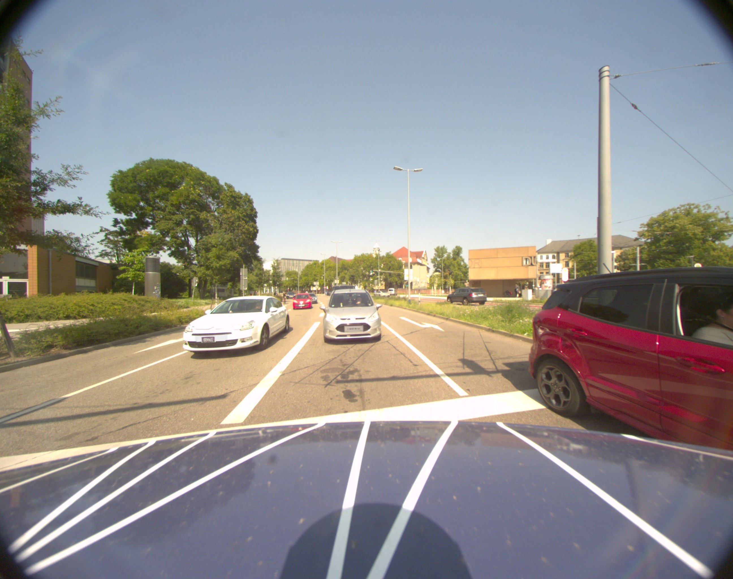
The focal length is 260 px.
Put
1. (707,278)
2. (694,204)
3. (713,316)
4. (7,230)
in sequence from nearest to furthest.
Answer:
(713,316) < (7,230) < (707,278) < (694,204)

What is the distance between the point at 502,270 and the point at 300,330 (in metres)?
36.1

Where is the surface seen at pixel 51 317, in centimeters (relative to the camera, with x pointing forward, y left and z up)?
(1379, 1698, -137)

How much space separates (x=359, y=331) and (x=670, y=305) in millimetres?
6101

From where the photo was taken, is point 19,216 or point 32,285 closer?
point 19,216

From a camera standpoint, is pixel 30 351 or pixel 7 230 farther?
pixel 30 351

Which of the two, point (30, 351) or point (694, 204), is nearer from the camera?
point (30, 351)

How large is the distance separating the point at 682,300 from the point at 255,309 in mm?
9972

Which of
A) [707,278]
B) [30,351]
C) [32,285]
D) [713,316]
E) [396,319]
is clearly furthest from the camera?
[707,278]

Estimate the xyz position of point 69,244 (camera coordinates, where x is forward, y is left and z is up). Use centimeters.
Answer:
(718, 833, 133)

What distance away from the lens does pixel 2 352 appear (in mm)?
6120

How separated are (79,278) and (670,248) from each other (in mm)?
103130

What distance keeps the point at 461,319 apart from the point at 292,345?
287 inches

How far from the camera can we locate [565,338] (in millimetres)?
2835

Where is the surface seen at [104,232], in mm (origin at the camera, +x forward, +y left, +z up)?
(54639, 55857, 12738)

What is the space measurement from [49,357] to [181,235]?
31640 millimetres

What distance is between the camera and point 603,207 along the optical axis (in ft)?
21.9

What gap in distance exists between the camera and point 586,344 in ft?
8.44

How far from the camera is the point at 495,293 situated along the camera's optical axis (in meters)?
42.1

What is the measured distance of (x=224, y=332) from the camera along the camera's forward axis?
6.07 meters

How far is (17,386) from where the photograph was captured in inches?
200

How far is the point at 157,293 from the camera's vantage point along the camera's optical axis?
20.0 meters

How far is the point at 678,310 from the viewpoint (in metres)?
2.15
